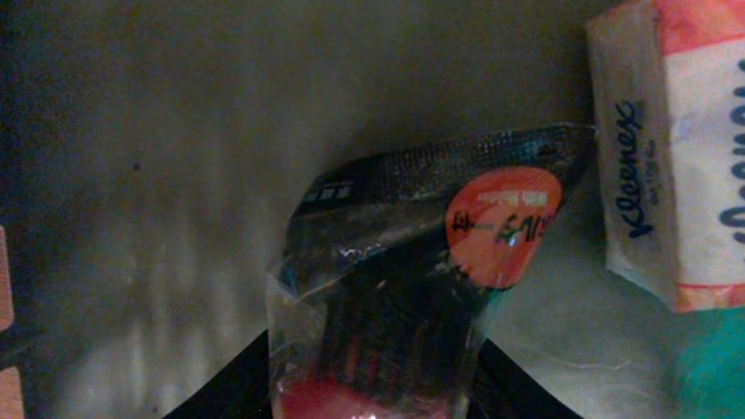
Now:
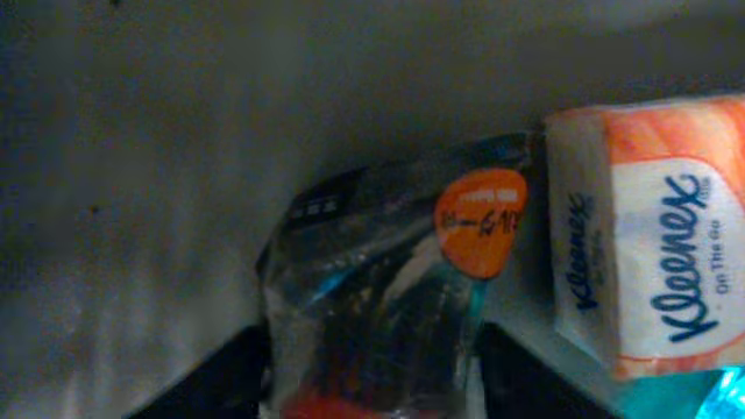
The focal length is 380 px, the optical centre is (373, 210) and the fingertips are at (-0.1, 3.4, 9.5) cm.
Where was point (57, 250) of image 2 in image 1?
[109, 207]
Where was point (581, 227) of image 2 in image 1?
[632, 141]
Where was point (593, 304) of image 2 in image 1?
[647, 229]
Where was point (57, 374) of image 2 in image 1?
[121, 321]
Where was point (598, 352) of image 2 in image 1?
[656, 284]
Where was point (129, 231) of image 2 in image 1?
[168, 186]
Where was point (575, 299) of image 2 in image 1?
[627, 228]
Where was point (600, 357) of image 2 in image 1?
[657, 290]
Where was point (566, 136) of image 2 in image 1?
[609, 35]
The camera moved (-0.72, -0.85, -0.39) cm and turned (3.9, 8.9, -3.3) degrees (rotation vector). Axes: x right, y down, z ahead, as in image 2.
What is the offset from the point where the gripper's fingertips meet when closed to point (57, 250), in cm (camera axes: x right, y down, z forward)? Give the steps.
Match in image 1: (109, 207)
Lens distortion: small
Corrected for the turn = (109, 207) rotated by (-3.9, -8.9, 3.3) degrees = (10, 215)
Shift in x = 10 - 57 = -47 px
Pixels from centre = 10 - 373 = -363 px
Depth = (focal length * move right - pixels from centre * move ahead) / shift = (380 * (-0.72) - (-363) * (-0.39)) / (-47) = (-273.6 - 141.57) / (-47) = -415.17 / (-47) = 8.8 cm
Right of the camera ~ -7.5 cm
Down from the camera ~ 1.0 cm
From the fingertips = (right, down, depth) - fingertips = (-7.5, 1.0, 8.8) - (-0.1, 3.4, 9.5) = (-7.4, -2.4, -0.7) cm
Between the fingers? no
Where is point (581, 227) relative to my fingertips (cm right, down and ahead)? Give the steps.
Match in image 1: (632, 141)
Lens distortion: small
Corrected for the turn = (632, 141) rotated by (-3.9, -8.9, 3.3) degrees = (554, 184)
Shift in y = 184 - 227 = -43 px
Pixels from centre = 184 - 210 = -26 px
Depth = (focal length * move down - pixels from centre * move ahead) / shift = (380 * (-0.85) - (-26) * (-0.39)) / (-43) = (-323 - 10.14) / (-43) = -333.14 / (-43) = 7.7 cm
Right of the camera = (x - centre x) * depth / focal length = (581 - 373) * 7.7 / 380 = 4.2 cm
Down from the camera = (y - centre y) * depth / focal length = (227 - 210) * 7.7 / 380 = 0.3 cm
From the fingertips = (right, down, depth) - fingertips = (4.2, 0.3, 7.7) - (-0.1, 3.4, 9.5) = (4.3, -3.1, -1.8) cm
Between the fingers? no
